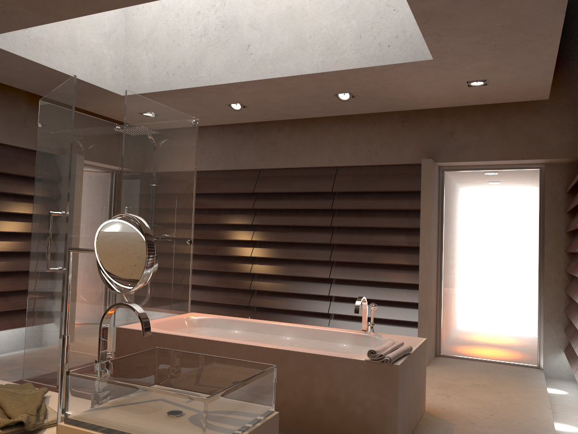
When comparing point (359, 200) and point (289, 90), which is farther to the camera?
point (359, 200)

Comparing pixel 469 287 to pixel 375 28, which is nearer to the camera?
pixel 375 28

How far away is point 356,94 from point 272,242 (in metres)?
2.08

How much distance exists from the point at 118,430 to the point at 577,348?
3720 mm

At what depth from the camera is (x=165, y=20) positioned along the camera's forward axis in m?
4.69

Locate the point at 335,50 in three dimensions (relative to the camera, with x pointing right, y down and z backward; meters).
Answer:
(0.36, -1.32, -3.96)

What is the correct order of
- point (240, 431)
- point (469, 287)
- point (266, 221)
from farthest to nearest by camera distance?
point (266, 221)
point (469, 287)
point (240, 431)

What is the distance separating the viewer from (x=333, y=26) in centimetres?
397

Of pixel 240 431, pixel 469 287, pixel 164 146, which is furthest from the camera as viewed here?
pixel 469 287

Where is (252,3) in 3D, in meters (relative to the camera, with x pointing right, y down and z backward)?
(-0.32, -1.84, -4.30)

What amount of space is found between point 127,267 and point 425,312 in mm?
4128

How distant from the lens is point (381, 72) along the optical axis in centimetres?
395

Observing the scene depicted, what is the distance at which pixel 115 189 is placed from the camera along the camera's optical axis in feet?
15.6

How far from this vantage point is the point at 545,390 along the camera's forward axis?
13.5ft

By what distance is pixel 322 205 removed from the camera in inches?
218

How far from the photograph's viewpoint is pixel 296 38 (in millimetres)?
4106

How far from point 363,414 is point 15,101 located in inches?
175

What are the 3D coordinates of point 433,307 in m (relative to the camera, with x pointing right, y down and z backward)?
(1.47, 0.92, -5.10)

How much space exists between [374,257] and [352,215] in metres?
0.52

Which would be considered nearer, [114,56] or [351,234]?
[114,56]

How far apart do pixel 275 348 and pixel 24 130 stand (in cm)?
372

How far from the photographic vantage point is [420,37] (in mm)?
3681

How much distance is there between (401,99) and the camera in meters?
4.65
